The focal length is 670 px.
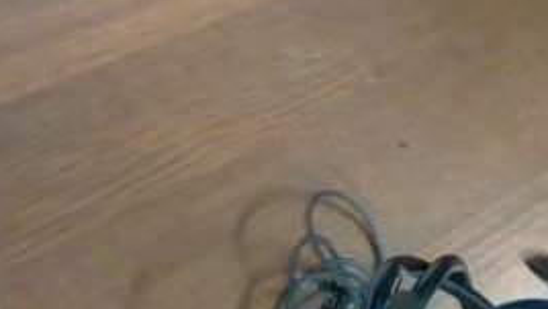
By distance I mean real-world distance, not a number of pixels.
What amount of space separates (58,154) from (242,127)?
0.122 meters

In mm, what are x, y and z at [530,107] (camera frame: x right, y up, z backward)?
(225, 40, -556)

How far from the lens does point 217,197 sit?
0.474 meters

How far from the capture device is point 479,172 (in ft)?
1.706

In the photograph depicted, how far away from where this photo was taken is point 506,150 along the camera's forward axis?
1.750 ft

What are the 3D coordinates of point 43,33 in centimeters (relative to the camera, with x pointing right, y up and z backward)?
(-16.0, 8.7, -49.7)

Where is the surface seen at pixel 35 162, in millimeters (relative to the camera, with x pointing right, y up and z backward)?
(-150, -4, -460)

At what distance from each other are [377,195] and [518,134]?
0.145 meters

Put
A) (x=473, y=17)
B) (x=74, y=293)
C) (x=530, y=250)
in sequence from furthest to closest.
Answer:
(x=473, y=17) > (x=530, y=250) > (x=74, y=293)

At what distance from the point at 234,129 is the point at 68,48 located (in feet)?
0.425

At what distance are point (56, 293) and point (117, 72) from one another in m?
0.155

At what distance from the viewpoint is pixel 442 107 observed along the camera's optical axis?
53.8 centimetres

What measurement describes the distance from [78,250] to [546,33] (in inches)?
17.33

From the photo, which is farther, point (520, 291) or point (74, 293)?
point (520, 291)

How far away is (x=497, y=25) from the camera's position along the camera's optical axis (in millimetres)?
584

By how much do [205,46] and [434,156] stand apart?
0.198 m

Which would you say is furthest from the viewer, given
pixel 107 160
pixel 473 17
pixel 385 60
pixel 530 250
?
pixel 473 17

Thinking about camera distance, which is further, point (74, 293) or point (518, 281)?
point (518, 281)

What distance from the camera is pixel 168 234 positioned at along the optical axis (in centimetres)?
45.8

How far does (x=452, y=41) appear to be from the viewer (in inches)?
22.29

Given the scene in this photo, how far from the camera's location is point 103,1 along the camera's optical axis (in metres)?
0.516

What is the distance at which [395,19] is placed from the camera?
22.20 inches

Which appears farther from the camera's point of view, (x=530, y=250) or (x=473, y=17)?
(x=473, y=17)
